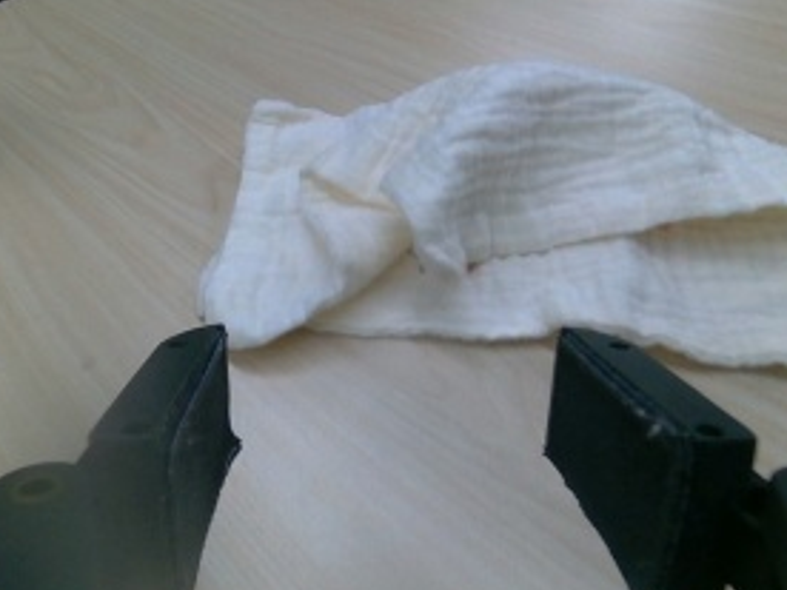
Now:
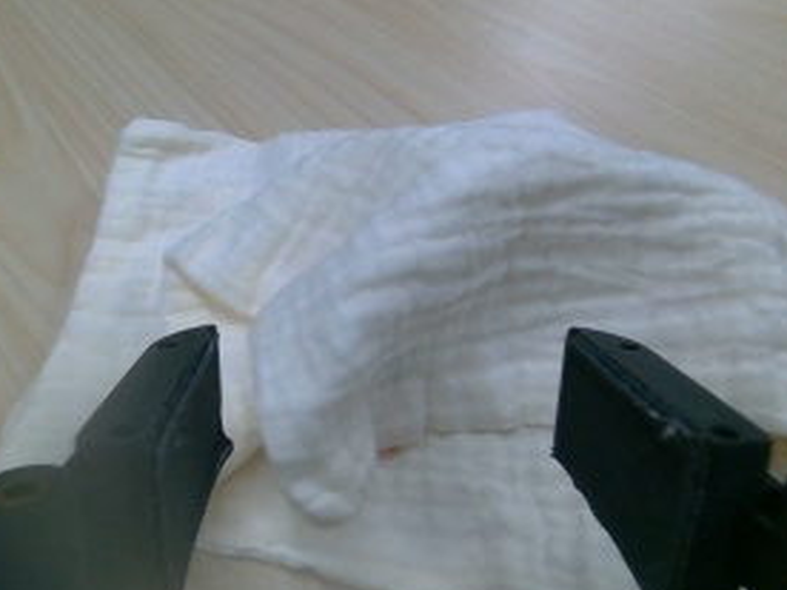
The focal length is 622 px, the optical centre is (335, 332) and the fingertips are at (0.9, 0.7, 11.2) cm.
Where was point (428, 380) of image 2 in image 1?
[491, 216]
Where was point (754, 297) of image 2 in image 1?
[685, 144]
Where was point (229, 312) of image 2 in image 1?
[351, 198]
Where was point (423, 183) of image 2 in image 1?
[482, 89]
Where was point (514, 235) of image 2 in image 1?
[536, 121]
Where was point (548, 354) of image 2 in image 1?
[564, 200]
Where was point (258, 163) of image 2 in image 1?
[345, 126]
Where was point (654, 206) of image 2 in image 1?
[618, 101]
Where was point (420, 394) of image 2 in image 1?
[487, 225]
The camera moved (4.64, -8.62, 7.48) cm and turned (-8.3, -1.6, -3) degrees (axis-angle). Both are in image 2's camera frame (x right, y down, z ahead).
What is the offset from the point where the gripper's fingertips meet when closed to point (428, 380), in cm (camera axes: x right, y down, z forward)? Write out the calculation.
Same point in image 1: (491, 216)
Lens distortion: small
With the camera's turn undone = (491, 216) rotated by (8.3, 1.6, 3) degrees = (525, 128)
Shift in y = 128 − 380 = -252 px
Pixels from centre = 128 − 332 = -204 px
Depth = (focal length × move down − pixels from centre × move ahead) ÷ shift = (622 × (-8.62) − (-204) × 7.48) ÷ (-252) = (-5361.64 − (-1525.92)) ÷ (-252) = -3835.72 ÷ (-252) = 15.2 cm
Right of the camera = (x − centre x) × depth ÷ focal length = (428 − 335) × 15.2 ÷ 622 = 2.3 cm
Down from the camera = (y − centre y) × depth ÷ focal length = (380 − 332) × 15.2 ÷ 622 = 1.2 cm
Offset = (right, down, depth) − fingertips = (2.3, 1.2, 15.2) − (0.9, 0.7, 11.2) = (1.4, 0.5, 4.0) cm
If I closed now, would that point be between the fingertips? no
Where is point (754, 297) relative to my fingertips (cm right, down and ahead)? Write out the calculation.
Same point in image 1: (685, 144)
Lens distortion: small
With the camera's turn undone = (685, 144) rotated by (8.3, 1.6, 3) degrees = (741, 57)
Shift in y = 57 − 297 = -240 px
Pixels from centre = 57 − 332 = -275 px
Depth = (focal length × move down − pixels from centre × move ahead) ÷ shift = (622 × (-8.62) − (-275) × 7.48) ÷ (-240) = (-5361.64 − (-2057)) ÷ (-240) = -3304.64 ÷ (-240) = 13.8 cm
Right of the camera = (x − centre x) × depth ÷ focal length = (754 − 335) × 13.8 ÷ 622 = 9.3 cm
Down from the camera = (y − centre y) × depth ÷ focal length = (297 − 332) × 13.8 ÷ 622 = -0.8 cm
Offset = (right, down, depth) − fingertips = (9.3, -0.8, 13.8) − (0.9, 0.7, 11.2) = (8.4, -1.5, 2.6) cm
If I closed now, would that point be between the fingertips? no
